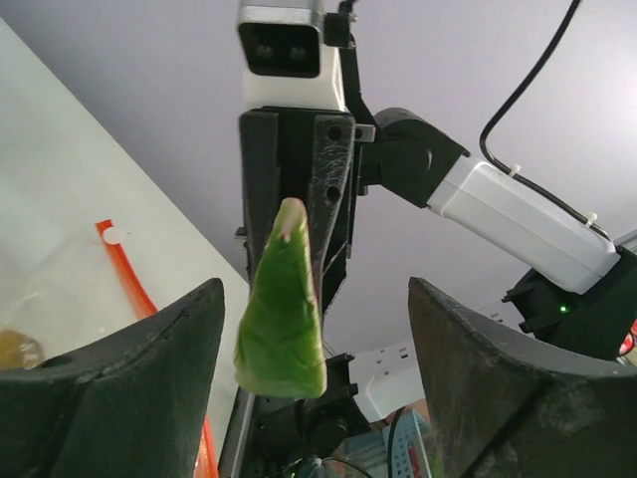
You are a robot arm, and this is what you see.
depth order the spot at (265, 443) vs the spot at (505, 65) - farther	The spot at (505, 65).
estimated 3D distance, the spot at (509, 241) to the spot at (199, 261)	42.9 cm.
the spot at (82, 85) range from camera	57.7 cm.
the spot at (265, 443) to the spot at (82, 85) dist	57.1 cm.
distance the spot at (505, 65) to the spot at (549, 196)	30.2 cm.
